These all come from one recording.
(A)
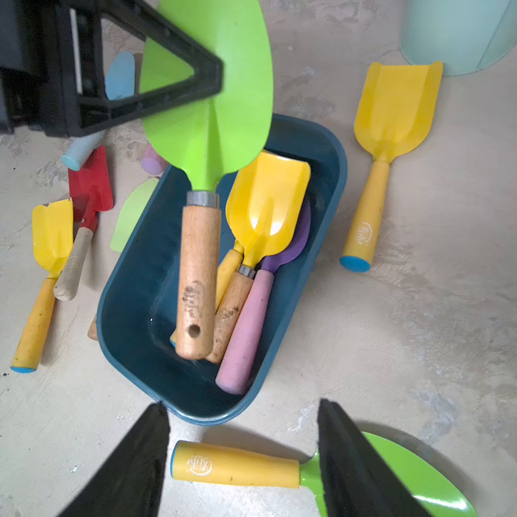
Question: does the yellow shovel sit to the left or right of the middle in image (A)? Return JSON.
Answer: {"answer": "right"}

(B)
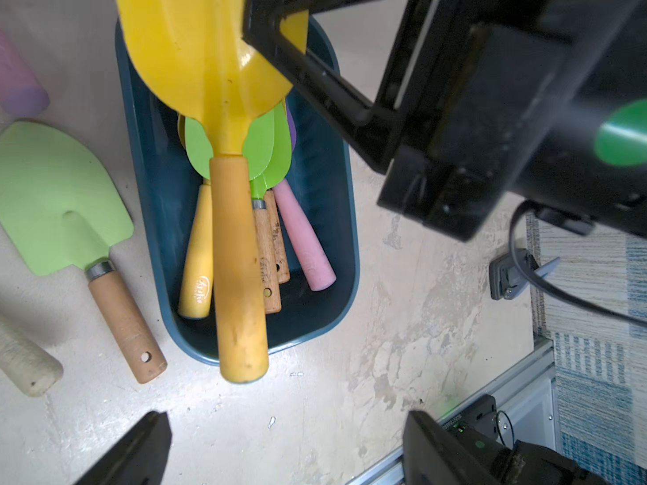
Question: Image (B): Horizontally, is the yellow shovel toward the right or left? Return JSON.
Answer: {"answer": "left"}

